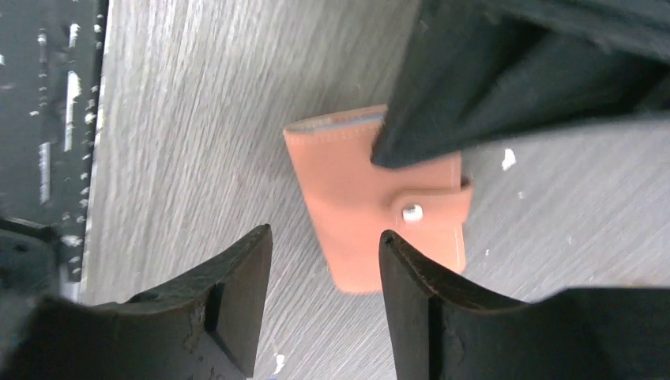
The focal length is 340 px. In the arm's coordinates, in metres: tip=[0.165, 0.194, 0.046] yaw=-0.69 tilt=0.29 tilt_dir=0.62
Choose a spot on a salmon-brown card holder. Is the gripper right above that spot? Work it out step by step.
Salmon-brown card holder: at (366, 199)
Spot straight below the gripper: (321, 210)
Offset right in the image ~ 0.021 m
Offset up in the image ~ 0.007 m
Image right, in the arm's axes = (cos(yaw), sin(yaw)) = (cos(-0.69), sin(-0.69)) = (0.771, -0.637)
Image up, in the arm's axes = (-sin(yaw), cos(yaw)) = (0.637, 0.771)
Move = offset right * image right + offset up * image up = 0.021 * (0.771, -0.637) + 0.007 * (0.637, 0.771) = (0.021, -0.008) m
Target = tip + move = (0.165, 0.194) + (0.021, -0.008) = (0.186, 0.186) m
Distance to move = sqrt(0.021**2 + (-0.008)**2) = 0.022 m
Lined up (within 0.02 m)? 0.022 >= 0.02, so no
